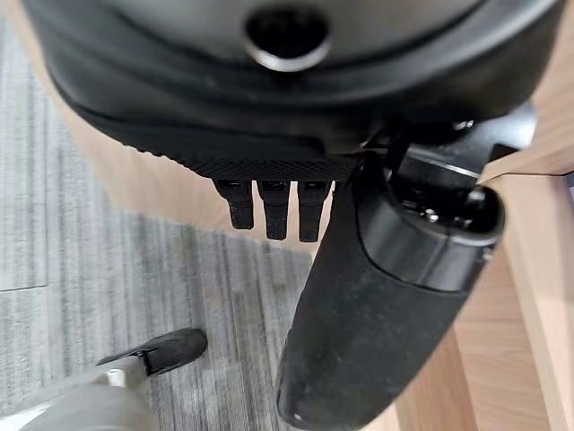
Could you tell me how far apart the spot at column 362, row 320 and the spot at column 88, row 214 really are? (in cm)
Roughly 65.9 cm in a straight line.

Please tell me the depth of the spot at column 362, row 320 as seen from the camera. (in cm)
6.4 cm from the camera.

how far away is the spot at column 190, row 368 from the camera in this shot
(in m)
Depth: 0.563 m.

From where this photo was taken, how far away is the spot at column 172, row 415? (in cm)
It's about 53.6 cm away.

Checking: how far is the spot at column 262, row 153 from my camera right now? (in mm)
Estimated at 63 mm.

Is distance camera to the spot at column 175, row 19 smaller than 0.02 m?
Nope

